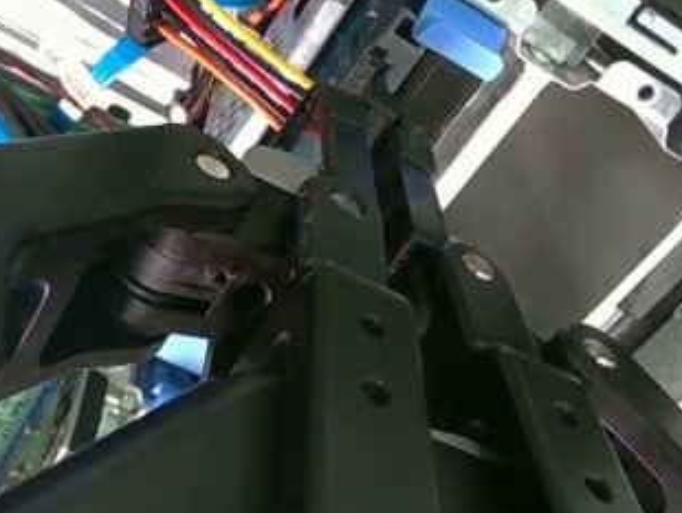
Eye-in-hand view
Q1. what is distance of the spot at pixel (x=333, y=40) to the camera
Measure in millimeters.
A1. 167 millimeters.

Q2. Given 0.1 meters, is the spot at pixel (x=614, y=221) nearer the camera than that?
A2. No.

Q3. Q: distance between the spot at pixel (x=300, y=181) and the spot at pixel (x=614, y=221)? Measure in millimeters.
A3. 105 millimeters.

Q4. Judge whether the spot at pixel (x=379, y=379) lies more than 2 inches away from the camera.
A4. Yes.

